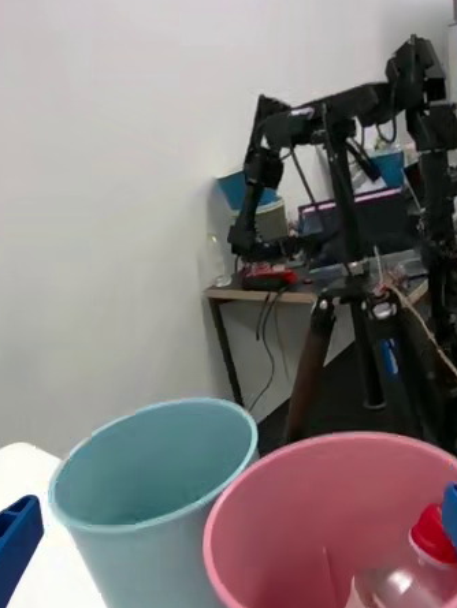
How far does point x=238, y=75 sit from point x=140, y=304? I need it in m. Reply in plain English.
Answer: About 0.97 metres, straight-line.
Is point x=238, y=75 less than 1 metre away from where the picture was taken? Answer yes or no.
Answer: No.
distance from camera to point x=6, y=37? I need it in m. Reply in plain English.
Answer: I'd estimate 1.44 metres.
